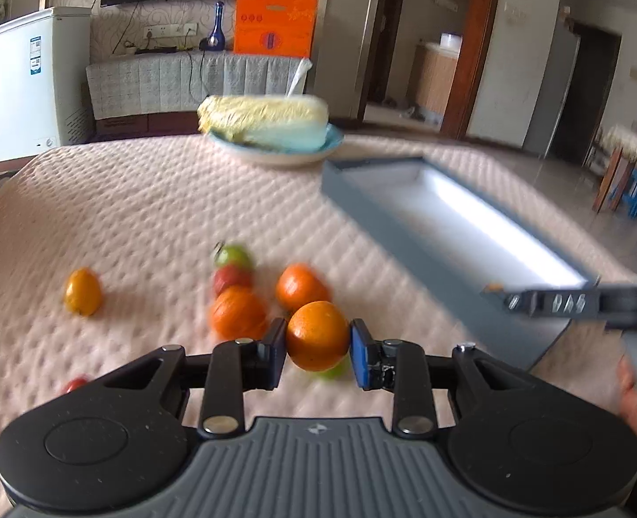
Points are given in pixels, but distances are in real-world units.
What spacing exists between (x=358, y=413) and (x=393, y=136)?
2.42 m

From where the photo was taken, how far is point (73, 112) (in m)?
1.30

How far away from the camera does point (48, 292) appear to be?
0.21 meters

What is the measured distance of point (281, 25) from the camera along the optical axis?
53.24 inches

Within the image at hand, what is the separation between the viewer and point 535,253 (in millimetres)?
332

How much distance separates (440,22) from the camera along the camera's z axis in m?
2.75

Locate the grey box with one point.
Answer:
(391, 211)

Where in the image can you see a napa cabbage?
(271, 123)

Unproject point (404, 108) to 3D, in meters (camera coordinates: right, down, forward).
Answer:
(0.928, -1.607, 3.194)

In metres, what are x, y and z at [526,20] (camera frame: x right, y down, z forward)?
(1.763, -1.995, 1.804)

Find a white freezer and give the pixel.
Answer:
(24,96)

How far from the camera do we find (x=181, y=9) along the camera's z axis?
1437mm

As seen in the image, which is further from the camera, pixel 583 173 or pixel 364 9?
pixel 583 173

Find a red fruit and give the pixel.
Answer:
(75, 384)

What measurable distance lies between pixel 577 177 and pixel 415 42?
7.623 ft

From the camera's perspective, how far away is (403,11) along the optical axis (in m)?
2.65

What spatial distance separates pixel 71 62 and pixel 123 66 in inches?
13.28

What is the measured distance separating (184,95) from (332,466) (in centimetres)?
181.4

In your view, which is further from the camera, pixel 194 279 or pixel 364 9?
pixel 364 9

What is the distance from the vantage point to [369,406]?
0.617 feet

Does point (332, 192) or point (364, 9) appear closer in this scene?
point (332, 192)
